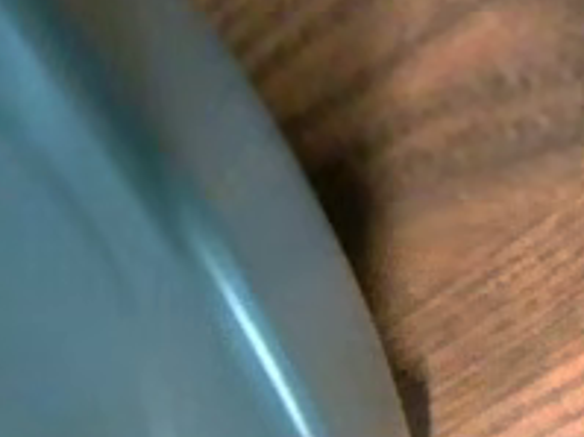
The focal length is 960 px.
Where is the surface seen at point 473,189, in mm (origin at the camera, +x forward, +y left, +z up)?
(91, -18, 3)

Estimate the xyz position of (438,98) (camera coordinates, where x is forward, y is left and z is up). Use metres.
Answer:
(0.088, -0.014, 0.011)

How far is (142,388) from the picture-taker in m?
0.101

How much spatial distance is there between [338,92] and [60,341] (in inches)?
1.54

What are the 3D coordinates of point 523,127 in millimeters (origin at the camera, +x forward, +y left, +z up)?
(87, -22, 9)

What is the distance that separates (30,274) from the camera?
0.099 metres

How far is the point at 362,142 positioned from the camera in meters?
0.093

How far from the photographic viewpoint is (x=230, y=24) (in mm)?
92

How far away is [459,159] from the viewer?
0.091 m

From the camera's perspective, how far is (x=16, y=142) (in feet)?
0.302

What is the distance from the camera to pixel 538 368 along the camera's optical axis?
9.8cm

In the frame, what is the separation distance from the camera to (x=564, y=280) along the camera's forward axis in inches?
3.65

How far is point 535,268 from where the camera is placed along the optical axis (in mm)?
93
